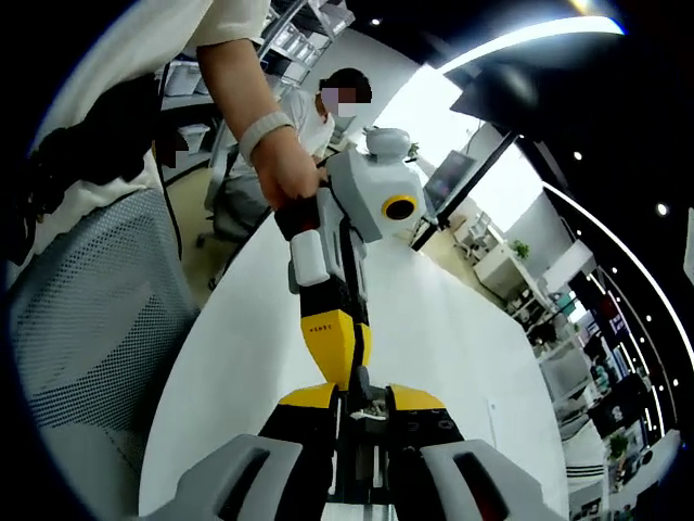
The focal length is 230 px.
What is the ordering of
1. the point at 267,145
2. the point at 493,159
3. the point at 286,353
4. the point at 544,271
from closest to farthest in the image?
the point at 267,145 → the point at 286,353 → the point at 493,159 → the point at 544,271

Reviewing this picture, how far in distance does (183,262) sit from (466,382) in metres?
1.283

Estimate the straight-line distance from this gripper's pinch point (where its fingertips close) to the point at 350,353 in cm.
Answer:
1.8

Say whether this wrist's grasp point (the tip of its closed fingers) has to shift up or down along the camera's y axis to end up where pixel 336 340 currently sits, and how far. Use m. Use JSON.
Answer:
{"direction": "up", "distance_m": 0.025}

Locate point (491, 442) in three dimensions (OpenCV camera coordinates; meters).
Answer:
(0.286, 0.354, 0.326)

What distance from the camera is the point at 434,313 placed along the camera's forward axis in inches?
21.11

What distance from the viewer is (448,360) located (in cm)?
43.7

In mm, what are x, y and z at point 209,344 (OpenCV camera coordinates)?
(-170, 81, 218)

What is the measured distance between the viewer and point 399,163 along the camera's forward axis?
0.526 ft

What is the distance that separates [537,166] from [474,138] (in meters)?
1.501

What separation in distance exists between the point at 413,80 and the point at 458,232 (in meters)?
2.971

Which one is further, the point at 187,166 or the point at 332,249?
the point at 187,166

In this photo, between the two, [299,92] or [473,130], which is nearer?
[299,92]

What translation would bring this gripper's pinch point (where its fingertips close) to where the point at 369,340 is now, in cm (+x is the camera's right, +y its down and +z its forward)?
(0.5, -1.4, 3.7)

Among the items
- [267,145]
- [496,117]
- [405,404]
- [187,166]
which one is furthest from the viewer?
[187,166]

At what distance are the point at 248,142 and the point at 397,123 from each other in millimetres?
4046

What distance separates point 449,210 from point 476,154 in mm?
3832

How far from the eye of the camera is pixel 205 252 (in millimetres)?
1058

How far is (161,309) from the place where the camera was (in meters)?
0.187

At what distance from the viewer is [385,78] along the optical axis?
9.179 feet

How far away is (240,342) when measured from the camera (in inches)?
9.60

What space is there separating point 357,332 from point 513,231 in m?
5.238

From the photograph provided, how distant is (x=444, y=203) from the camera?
672mm

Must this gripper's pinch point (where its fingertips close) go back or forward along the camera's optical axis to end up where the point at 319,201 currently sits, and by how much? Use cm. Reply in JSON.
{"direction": "forward", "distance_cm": 2.3}

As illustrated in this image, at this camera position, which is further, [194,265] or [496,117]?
[194,265]

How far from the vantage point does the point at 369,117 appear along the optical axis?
3278 mm

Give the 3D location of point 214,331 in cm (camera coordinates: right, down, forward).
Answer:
(-17.1, 6.8, 23.1)
